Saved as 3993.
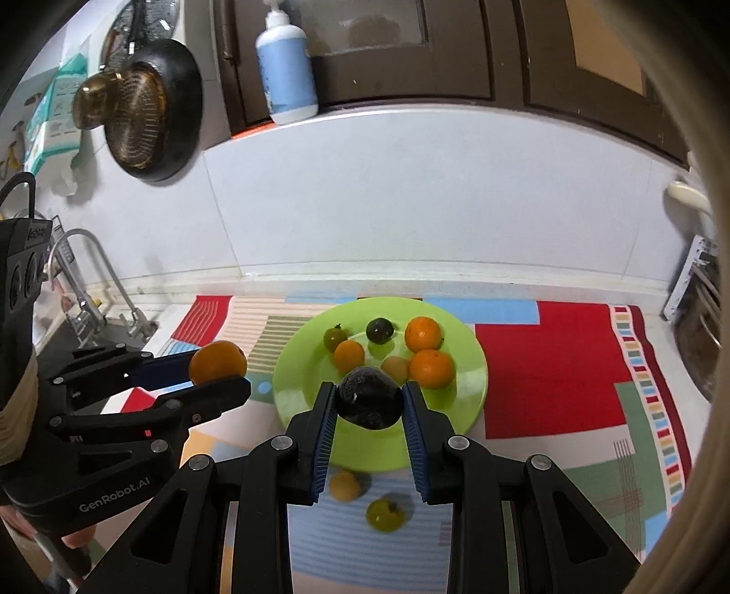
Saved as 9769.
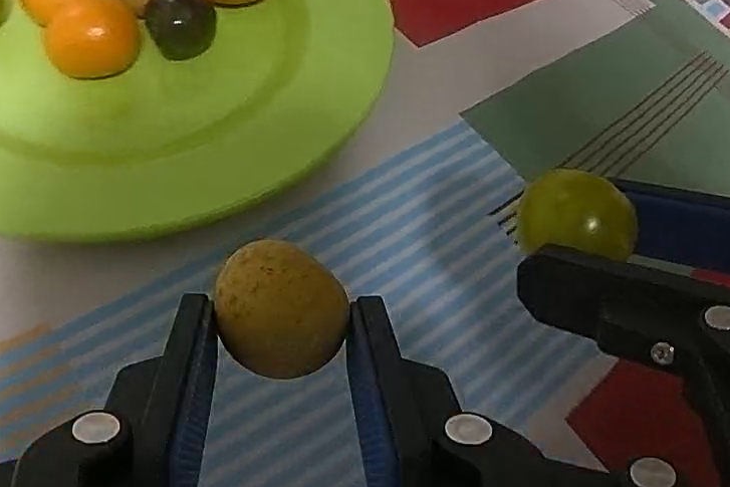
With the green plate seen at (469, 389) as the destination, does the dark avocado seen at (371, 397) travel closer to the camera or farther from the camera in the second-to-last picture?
farther
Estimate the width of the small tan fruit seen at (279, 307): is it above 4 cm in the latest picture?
no
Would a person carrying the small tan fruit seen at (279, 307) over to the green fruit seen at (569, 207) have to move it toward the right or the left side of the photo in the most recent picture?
right
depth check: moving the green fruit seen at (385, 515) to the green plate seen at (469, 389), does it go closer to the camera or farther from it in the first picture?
farther
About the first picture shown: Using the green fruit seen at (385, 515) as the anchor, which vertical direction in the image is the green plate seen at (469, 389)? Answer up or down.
up
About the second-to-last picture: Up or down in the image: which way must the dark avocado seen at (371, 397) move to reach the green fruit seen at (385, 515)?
down
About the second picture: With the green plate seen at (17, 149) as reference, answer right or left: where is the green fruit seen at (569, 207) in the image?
right
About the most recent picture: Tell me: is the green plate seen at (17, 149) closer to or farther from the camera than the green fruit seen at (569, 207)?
farther
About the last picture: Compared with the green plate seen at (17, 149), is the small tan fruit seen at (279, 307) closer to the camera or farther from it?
closer
